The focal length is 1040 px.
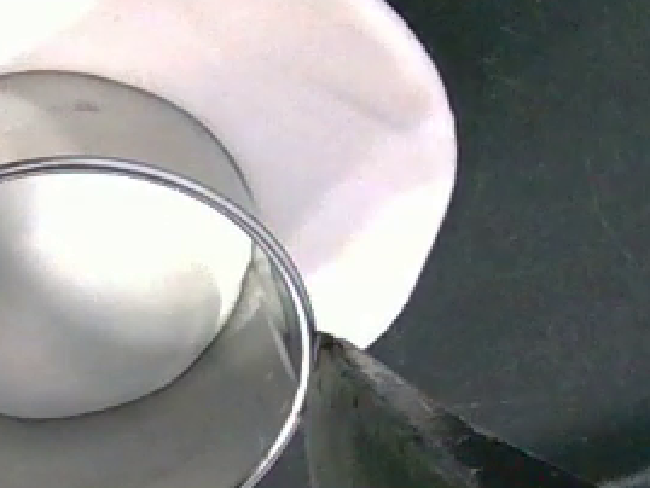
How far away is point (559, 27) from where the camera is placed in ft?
0.568

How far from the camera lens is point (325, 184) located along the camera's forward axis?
0.553 ft

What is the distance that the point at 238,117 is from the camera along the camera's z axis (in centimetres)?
15.7

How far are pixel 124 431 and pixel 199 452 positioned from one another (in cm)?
1.5

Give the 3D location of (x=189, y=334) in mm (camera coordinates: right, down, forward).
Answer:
(-22, 14, 165)

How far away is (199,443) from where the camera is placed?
15.9cm

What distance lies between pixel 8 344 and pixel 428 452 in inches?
3.09

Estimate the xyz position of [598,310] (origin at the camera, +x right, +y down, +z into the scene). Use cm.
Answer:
(4.8, 1.2, 20.7)

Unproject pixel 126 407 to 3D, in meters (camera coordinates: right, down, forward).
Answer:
(-0.032, 0.027, 0.168)

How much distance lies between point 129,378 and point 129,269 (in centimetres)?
2.0

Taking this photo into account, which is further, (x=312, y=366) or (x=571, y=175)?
(x=571, y=175)

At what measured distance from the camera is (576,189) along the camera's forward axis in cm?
19.1

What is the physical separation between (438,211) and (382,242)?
10 mm

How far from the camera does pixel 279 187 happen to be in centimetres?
16.6

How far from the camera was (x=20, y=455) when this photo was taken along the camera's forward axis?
0.160m

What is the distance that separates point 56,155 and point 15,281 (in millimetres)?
31

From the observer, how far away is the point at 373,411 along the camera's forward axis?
11.8 centimetres

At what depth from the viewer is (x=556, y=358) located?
21.1 centimetres
